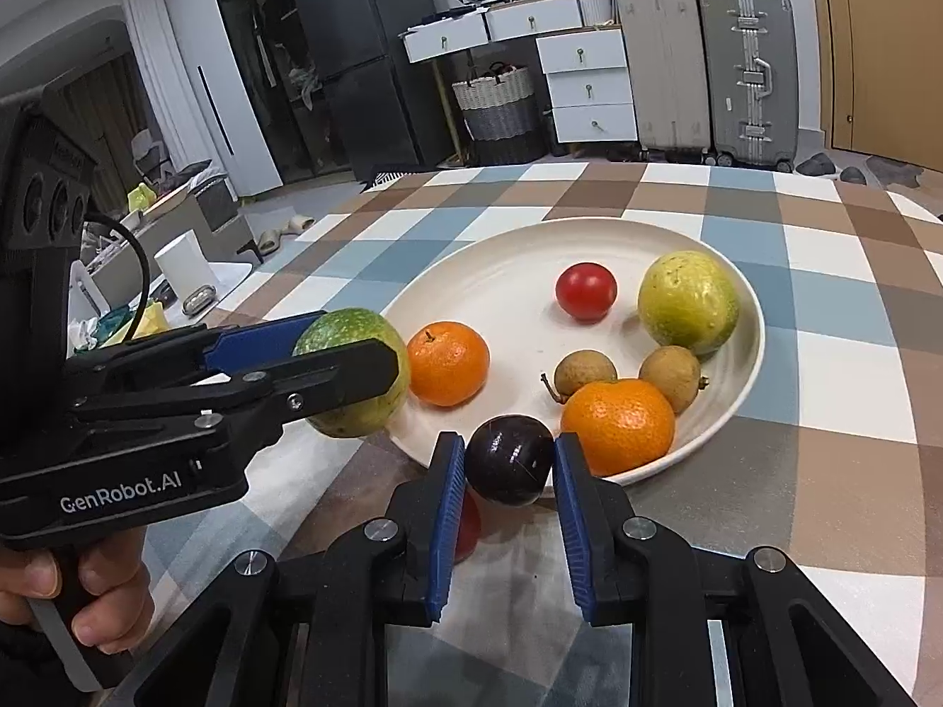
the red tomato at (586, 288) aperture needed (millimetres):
31
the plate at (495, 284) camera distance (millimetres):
276
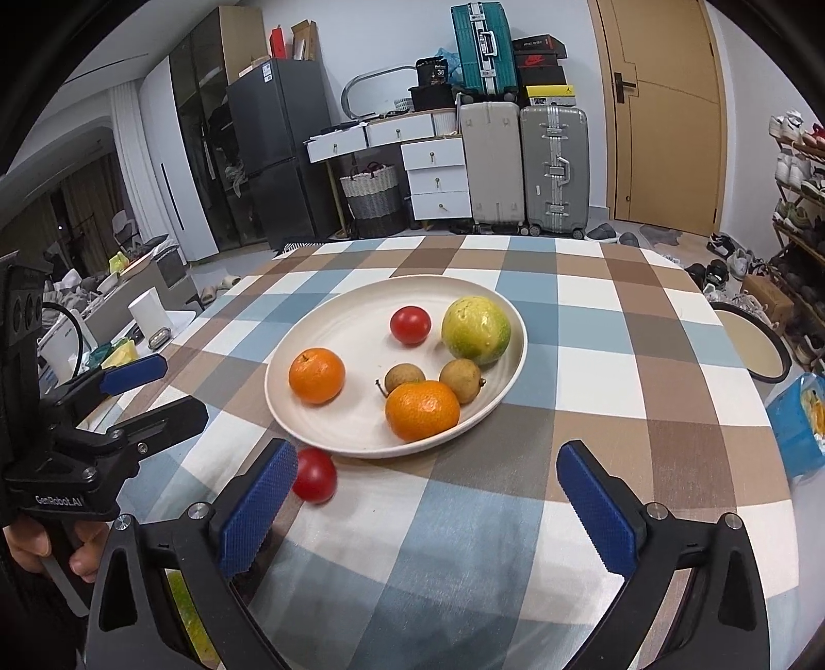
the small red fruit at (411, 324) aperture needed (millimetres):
31
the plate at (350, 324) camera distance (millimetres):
293
